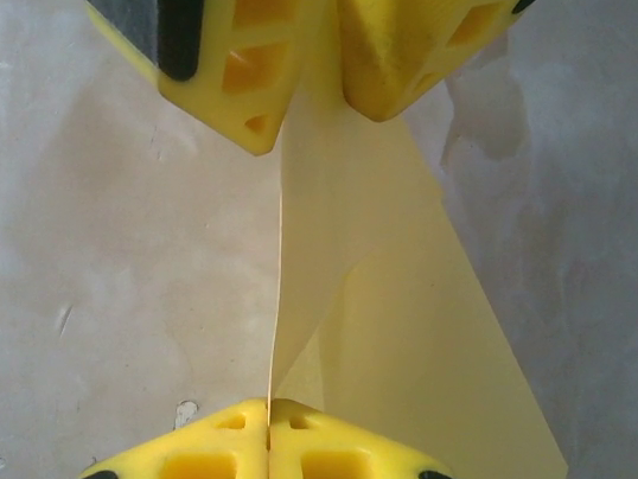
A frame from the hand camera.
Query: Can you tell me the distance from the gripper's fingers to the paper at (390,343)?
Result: Distance is 5.4 centimetres.
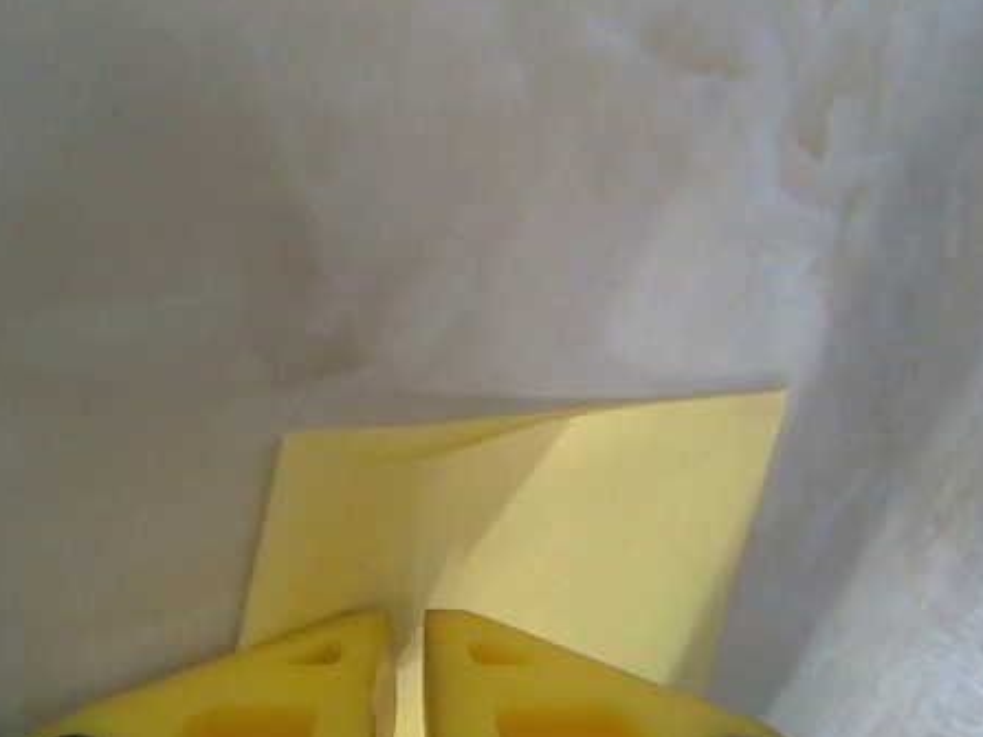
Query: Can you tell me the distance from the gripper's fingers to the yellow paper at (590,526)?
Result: Distance is 3.3 centimetres.
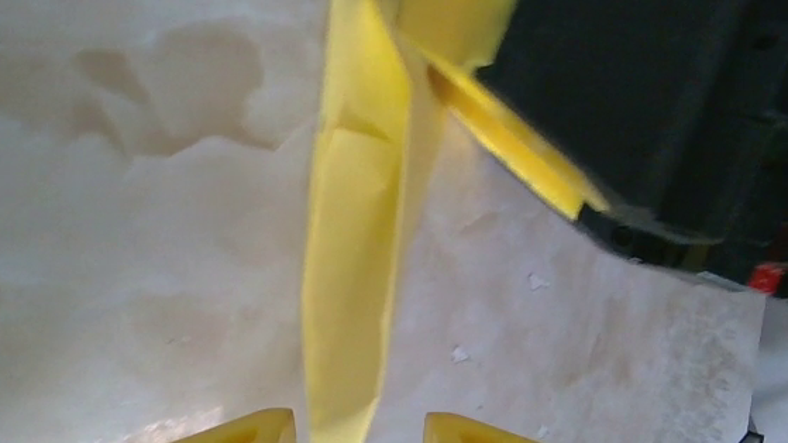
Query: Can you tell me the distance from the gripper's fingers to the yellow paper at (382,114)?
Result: Distance is 9.2 centimetres.
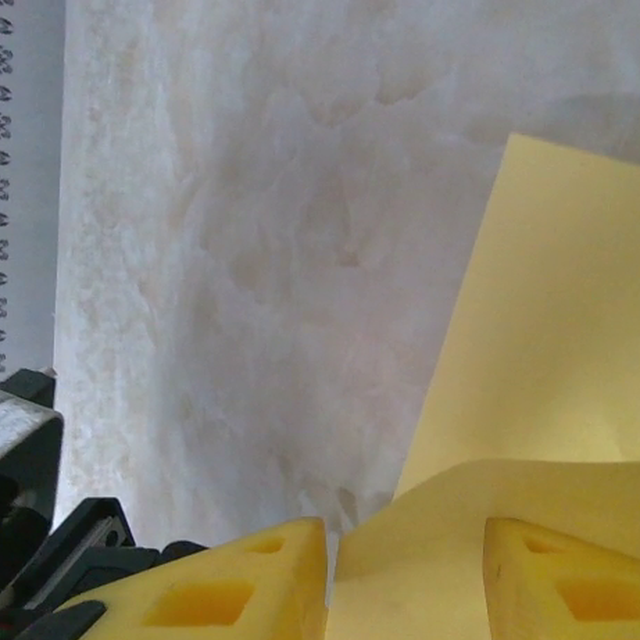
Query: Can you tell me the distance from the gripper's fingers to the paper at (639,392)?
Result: Distance is 4.7 centimetres.
